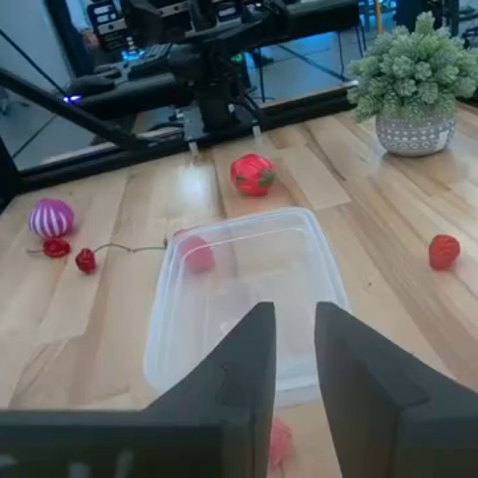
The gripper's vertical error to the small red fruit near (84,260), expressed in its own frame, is 4.6 inches down.
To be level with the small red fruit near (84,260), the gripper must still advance 12.1 inches.
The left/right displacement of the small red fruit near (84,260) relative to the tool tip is 7.5 inches to the left.
